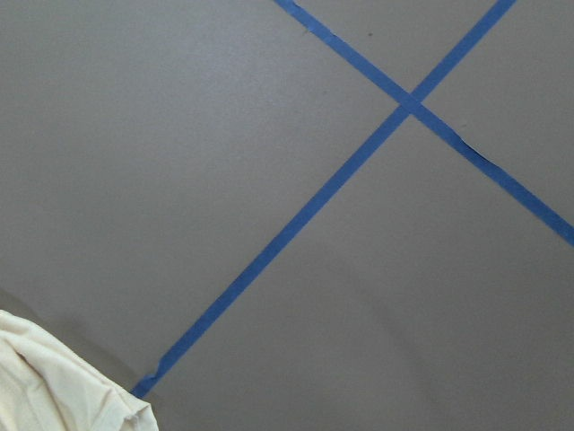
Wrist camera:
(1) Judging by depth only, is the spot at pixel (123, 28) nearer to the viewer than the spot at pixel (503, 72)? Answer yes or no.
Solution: no
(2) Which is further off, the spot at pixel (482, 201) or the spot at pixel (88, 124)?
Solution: the spot at pixel (88, 124)
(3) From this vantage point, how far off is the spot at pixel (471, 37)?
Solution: 29 cm
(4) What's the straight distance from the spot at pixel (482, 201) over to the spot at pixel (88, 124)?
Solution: 30 cm
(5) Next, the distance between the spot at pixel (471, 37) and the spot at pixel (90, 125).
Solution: 30 cm
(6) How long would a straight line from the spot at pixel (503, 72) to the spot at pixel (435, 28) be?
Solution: 6 cm
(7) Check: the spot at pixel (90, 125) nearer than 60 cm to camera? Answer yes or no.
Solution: yes
